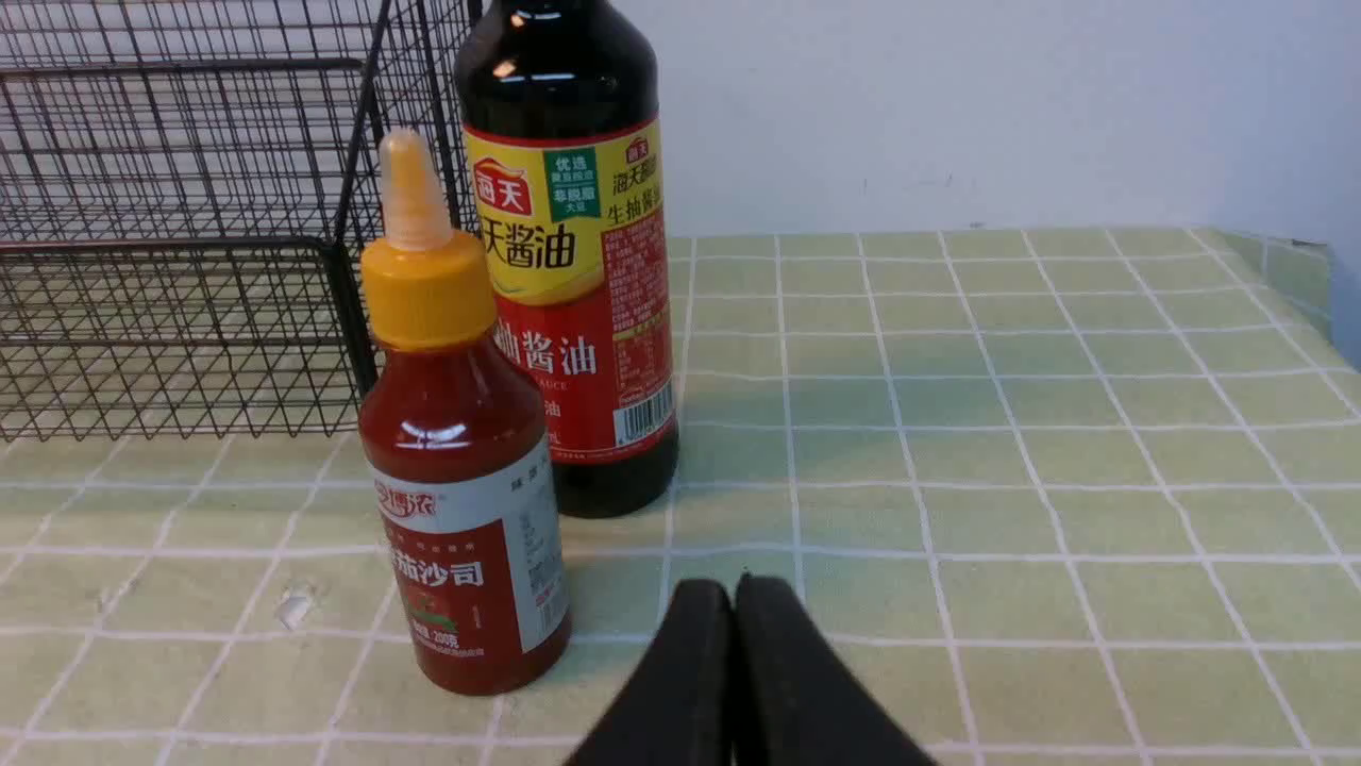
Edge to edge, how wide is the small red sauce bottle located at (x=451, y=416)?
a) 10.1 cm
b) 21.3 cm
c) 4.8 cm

c) 4.8 cm

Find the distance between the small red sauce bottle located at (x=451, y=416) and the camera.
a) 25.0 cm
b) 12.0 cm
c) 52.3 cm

a) 25.0 cm

